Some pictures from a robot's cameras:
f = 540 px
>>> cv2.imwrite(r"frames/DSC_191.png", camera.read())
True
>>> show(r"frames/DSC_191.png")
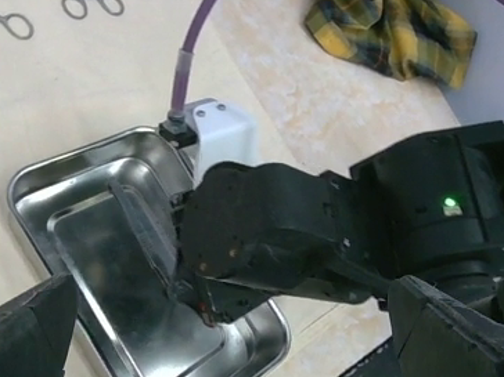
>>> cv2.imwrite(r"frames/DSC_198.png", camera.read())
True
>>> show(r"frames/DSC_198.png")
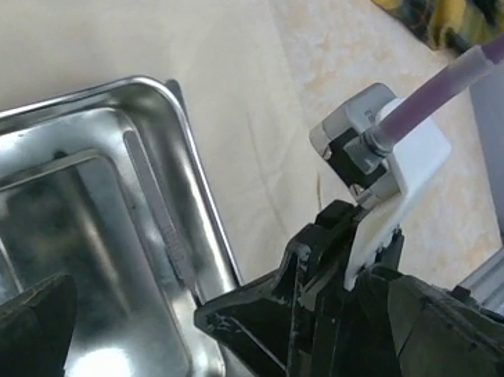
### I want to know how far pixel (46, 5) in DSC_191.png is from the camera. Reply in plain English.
Its depth is about 537 mm.

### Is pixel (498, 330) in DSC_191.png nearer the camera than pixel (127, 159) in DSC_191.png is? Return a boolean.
true

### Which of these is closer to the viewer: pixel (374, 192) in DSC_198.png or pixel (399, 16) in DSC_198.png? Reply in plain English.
Pixel (374, 192) in DSC_198.png is closest.

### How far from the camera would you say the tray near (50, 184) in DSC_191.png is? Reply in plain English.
Its depth is about 454 mm.

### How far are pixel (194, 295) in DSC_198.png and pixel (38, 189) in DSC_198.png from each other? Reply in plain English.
Straight line: 133 mm.

